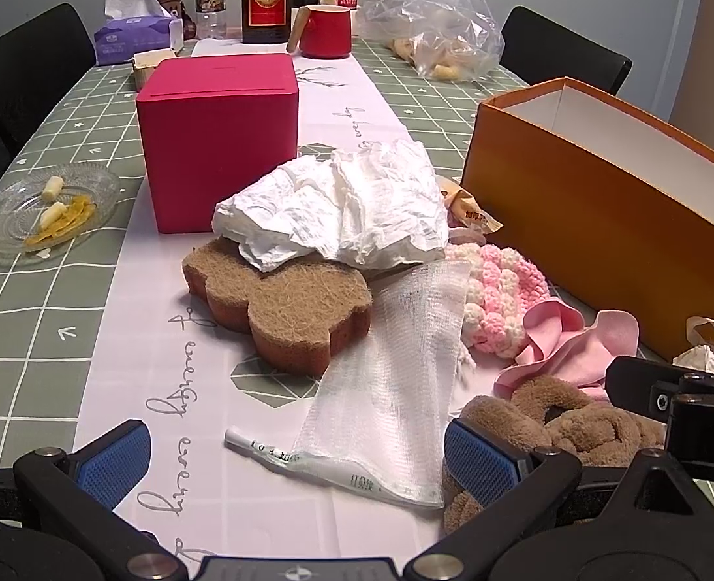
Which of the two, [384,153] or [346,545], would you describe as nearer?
[346,545]

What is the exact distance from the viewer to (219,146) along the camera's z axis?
1.110 ft

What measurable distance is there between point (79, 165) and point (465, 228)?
0.383m

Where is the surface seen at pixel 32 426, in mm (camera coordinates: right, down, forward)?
(-189, 80, 233)

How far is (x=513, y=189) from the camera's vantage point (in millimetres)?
373

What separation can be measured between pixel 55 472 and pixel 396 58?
912 mm

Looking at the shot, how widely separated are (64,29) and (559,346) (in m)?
0.950

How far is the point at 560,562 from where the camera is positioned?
5.7 cm

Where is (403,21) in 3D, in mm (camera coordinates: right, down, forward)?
(87, -437, 710)

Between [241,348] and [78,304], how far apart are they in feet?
0.427

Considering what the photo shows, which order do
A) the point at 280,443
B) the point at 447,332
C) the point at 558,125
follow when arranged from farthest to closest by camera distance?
the point at 558,125, the point at 447,332, the point at 280,443

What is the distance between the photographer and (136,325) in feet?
0.994

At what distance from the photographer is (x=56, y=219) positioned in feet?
1.208

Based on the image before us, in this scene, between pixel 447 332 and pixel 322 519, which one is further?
pixel 447 332

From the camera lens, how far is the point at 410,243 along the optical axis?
300 mm

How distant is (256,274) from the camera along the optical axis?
30.3 cm

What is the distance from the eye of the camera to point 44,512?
0.220 ft

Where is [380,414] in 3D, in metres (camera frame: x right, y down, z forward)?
(0.014, 0.070, 0.270)

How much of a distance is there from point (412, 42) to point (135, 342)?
26.06 inches

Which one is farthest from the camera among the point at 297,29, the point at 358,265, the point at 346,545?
the point at 297,29

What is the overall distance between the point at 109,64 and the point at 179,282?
0.669 metres

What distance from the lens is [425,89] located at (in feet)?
2.354

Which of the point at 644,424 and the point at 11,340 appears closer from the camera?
the point at 644,424
